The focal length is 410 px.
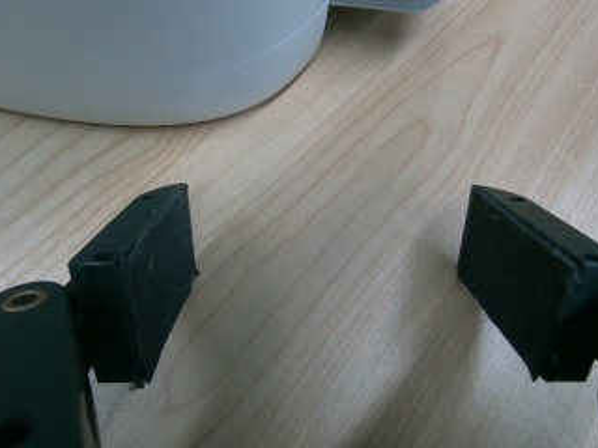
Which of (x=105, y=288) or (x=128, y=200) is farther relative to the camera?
(x=128, y=200)

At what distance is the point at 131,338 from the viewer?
0.222 ft

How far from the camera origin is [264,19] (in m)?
0.10

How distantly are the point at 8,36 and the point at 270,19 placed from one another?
6.4cm

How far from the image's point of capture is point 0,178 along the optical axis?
115mm

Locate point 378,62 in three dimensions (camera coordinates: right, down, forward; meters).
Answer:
(0.027, -0.054, 0.136)

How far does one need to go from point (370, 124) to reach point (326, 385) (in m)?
0.08

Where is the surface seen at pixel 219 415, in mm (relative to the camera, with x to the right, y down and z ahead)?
(-18, 43, 90)

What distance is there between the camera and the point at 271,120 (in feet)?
0.41

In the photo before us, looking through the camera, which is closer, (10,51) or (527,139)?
(10,51)

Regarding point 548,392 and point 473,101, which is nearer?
point 548,392

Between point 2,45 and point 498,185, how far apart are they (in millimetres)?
136

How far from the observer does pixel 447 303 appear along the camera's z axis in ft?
0.33

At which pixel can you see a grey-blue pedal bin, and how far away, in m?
[111, 56], 0.100 m

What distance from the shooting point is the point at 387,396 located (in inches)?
3.63

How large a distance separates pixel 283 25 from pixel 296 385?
0.09 metres

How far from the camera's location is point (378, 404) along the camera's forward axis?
91 mm

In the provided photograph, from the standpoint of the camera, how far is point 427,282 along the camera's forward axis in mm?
104
